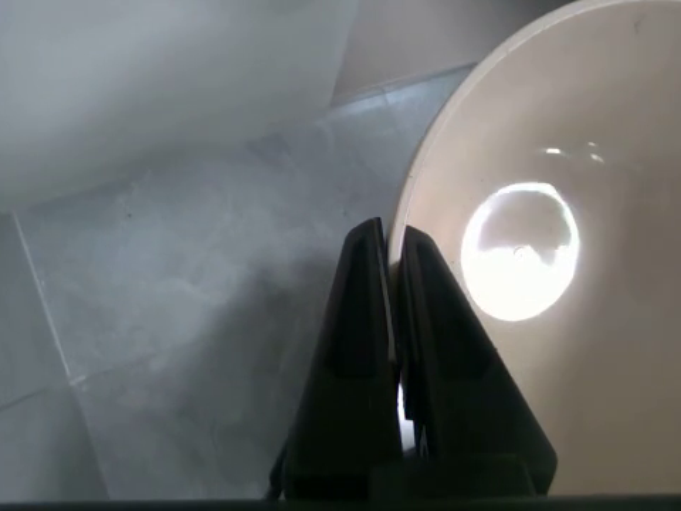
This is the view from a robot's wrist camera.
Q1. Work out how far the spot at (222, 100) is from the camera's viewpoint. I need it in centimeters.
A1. 42.9 cm

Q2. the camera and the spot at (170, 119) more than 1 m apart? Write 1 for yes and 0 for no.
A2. 0

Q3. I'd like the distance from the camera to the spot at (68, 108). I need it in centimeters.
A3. 35.0 cm

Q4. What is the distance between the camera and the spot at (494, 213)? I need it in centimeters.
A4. 16.0 cm

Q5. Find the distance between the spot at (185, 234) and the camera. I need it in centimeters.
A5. 65.6 cm

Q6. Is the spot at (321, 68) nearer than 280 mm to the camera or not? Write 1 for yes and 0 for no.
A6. 0

